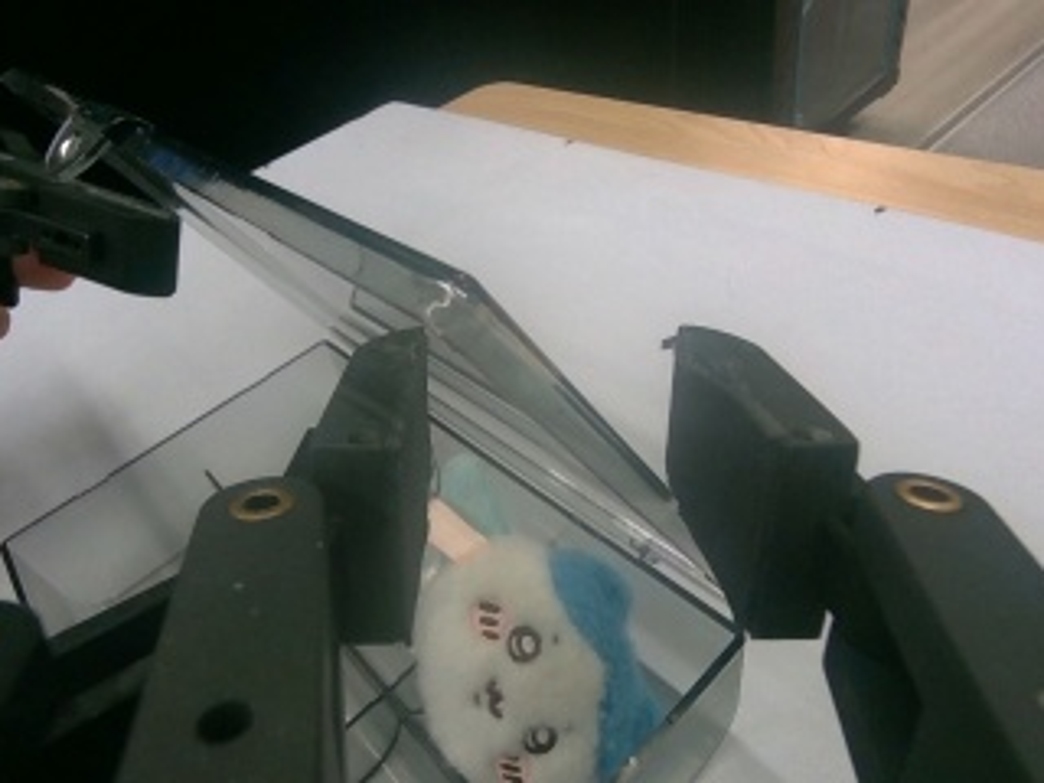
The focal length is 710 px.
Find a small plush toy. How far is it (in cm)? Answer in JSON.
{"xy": [530, 670], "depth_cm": 15.6}
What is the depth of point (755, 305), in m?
0.299
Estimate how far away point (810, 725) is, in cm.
17.5
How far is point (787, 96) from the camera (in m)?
1.434
